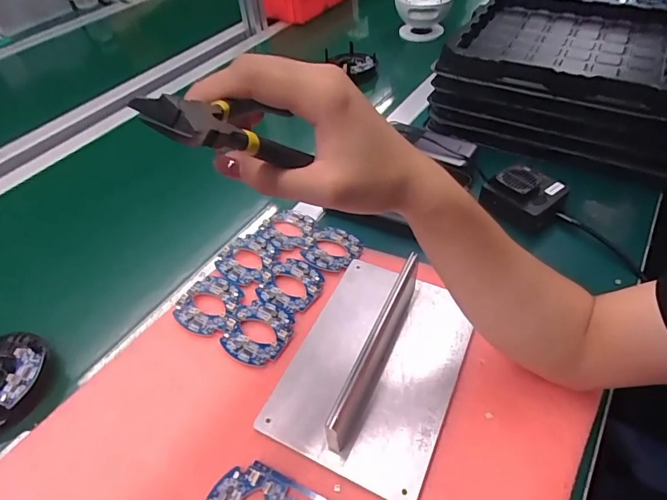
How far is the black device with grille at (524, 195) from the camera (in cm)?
51.2
